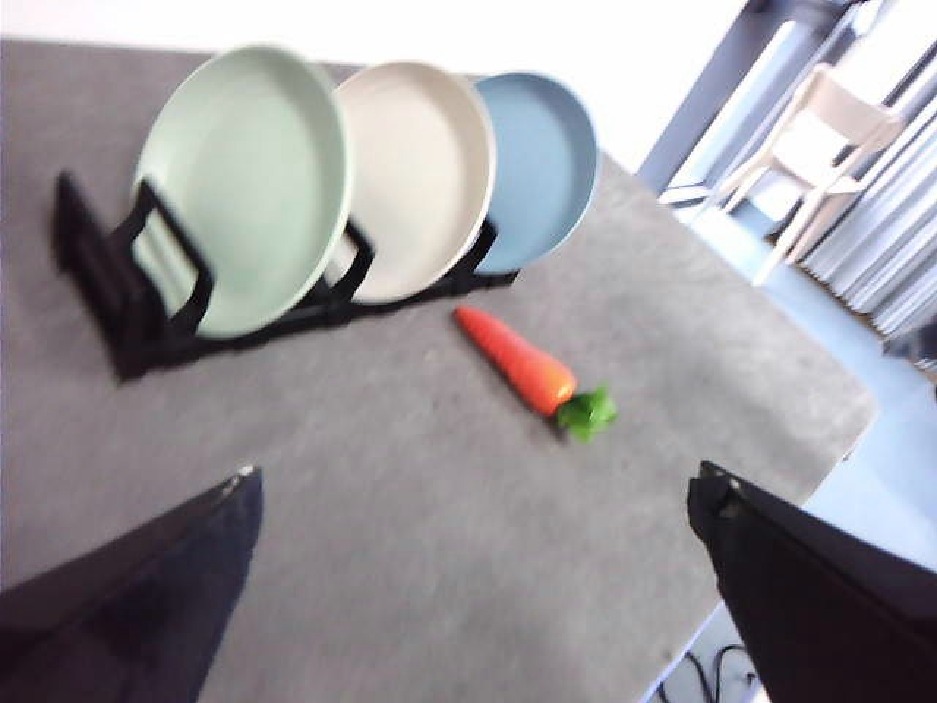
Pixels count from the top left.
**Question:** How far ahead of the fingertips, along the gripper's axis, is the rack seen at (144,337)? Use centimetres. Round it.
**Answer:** 30

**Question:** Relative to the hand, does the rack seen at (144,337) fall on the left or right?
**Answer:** left

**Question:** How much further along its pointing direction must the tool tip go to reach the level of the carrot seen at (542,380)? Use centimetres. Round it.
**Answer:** 42

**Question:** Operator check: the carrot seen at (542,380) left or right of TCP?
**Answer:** right

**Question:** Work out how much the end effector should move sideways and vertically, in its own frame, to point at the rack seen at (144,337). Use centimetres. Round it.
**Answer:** left by 22, then down by 7

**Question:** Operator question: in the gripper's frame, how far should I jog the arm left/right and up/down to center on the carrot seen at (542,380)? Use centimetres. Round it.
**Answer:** right by 5, then down by 15

